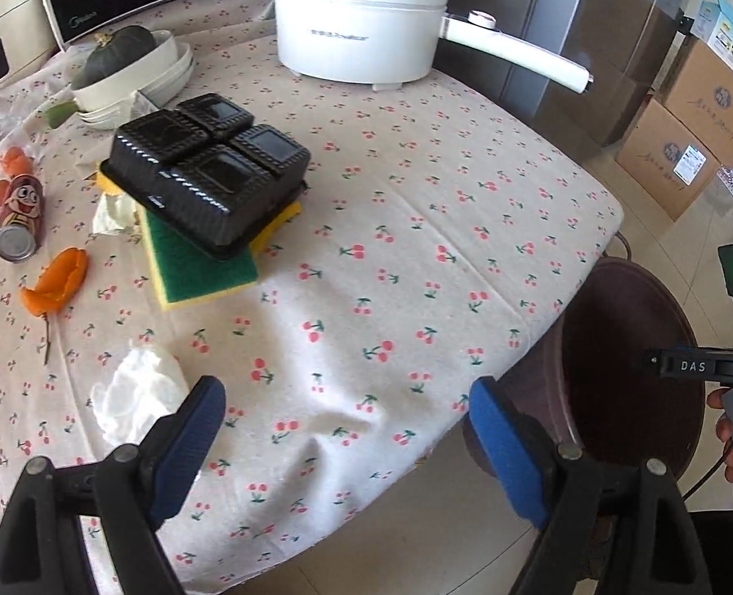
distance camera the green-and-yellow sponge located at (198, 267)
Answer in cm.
17.4cm
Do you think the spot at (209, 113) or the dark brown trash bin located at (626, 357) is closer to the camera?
the spot at (209, 113)
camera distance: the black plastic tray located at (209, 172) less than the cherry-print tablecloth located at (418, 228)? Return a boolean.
true
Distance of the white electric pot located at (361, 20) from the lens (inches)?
11.1in
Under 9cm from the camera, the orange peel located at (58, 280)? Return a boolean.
false
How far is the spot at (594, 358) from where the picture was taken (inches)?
17.1in
